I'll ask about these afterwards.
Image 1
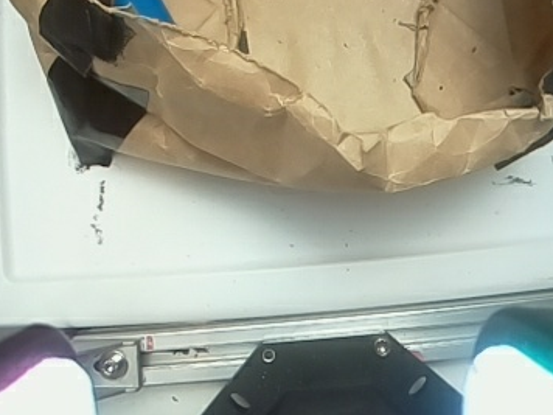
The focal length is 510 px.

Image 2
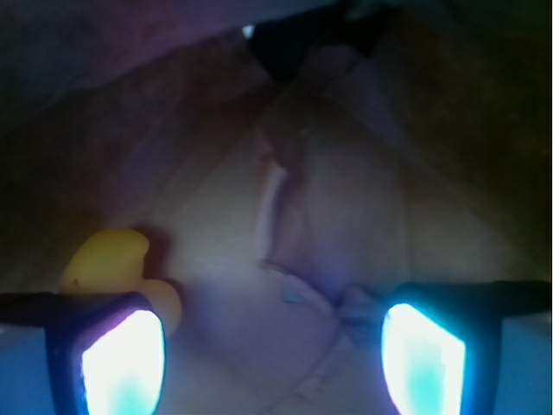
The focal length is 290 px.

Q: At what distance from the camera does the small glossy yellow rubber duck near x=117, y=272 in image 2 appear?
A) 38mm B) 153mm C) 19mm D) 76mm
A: D)
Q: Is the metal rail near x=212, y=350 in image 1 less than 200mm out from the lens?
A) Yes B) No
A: B)
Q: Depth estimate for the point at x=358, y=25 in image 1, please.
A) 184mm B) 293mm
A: B)
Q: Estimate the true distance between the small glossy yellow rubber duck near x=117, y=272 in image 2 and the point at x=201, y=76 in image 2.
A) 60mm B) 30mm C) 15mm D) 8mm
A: A)
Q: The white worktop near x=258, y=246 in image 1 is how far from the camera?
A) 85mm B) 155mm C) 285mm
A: C)
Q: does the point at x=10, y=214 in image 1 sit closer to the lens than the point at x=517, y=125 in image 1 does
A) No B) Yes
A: A)
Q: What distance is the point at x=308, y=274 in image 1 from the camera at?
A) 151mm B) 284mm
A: B)
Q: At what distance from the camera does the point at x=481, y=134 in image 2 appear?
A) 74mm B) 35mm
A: A)
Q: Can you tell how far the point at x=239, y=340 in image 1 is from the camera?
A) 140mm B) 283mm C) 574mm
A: B)
